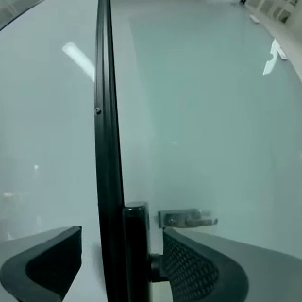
The depth of the spot at (175,50) is 686 mm.
distance from the spot at (247,224) to the spot at (140,133) is roughly 596 mm
Relative to the camera, the spot at (222,198) sits at a depth of 522 mm.
The spot at (247,224) lies at roughly 488 mm from the camera.
The camera depth at the spot at (140,133) is 647 mm.
